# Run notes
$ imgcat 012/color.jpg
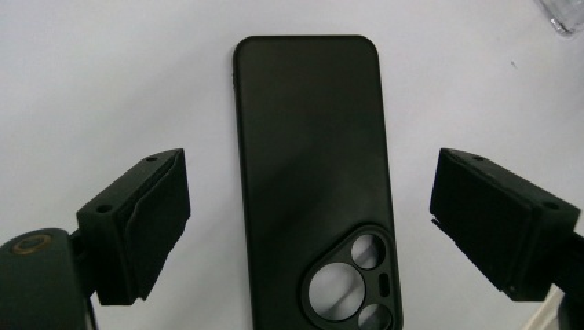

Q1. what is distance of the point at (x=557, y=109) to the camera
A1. 19.0 cm

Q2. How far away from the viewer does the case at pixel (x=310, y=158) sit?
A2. 15.4 cm

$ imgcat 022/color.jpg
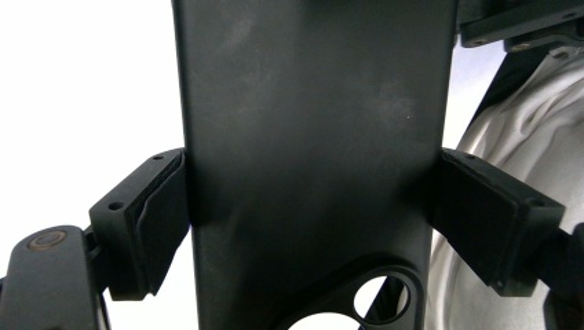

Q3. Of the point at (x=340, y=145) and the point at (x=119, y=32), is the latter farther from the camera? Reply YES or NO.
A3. YES

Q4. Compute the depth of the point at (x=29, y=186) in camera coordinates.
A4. 17.9 cm

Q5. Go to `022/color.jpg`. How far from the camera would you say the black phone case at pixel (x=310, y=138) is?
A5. 8.0 cm

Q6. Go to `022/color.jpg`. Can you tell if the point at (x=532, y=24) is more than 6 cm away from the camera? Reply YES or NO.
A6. YES

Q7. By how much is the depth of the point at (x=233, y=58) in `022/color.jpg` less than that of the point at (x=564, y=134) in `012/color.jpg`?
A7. 11.5 cm

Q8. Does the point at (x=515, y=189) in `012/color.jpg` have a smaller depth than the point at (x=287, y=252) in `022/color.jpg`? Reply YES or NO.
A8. YES

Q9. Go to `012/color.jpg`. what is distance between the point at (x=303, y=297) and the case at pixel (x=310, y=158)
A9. 7.0 cm

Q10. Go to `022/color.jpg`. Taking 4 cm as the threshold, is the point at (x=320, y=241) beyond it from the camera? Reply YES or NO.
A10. YES

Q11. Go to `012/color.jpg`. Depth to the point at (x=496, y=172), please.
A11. 7.0 cm

